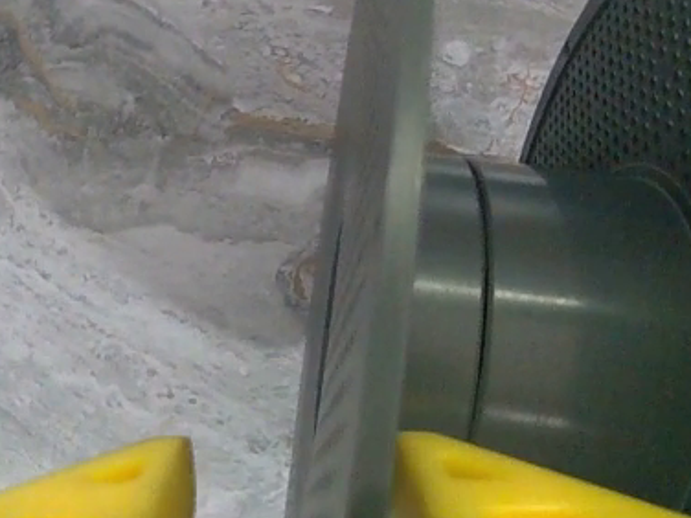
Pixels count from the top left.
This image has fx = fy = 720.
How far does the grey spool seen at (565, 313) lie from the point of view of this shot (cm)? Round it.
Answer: 13 centimeters.
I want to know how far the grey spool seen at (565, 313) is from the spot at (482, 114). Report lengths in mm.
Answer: Just about 152 millimeters.
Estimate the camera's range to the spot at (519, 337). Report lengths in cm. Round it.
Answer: I'd say 14 centimeters.
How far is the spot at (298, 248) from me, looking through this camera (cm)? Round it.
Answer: Roughly 26 centimeters.
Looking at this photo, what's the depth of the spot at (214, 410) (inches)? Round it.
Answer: Around 10 inches.
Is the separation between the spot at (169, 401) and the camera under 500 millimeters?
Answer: Yes
